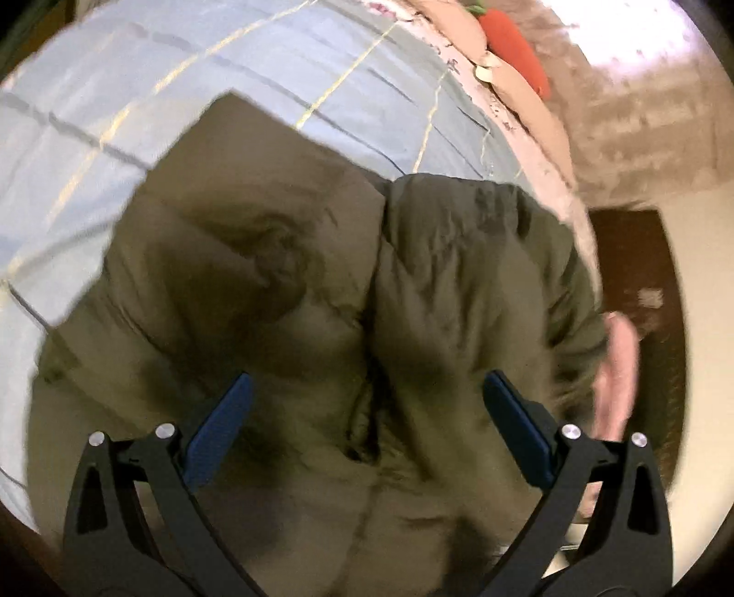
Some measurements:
The distance from the camera to the spot at pixel 390,150 is 31.2 centimetres.
The real-world distance between the spot at pixel 352,156 and the spot at pixel 390,150 is approximately 6.4 centimetres.
From the viewpoint of this photo, the spot at pixel 352,156 is 27.5 centimetres away.
Measured from the camera, the spot at pixel 422,102 is 37.9 centimetres away.
The spot at pixel 303,242 sits 16.1 centimetres from the camera.
Seen from the camera, the spot at pixel 203,217 lies at a depth of 14.1 centimetres.
Of the spot at pixel 147,310 and the spot at pixel 155,158, the lower depth value goes to the spot at pixel 147,310.
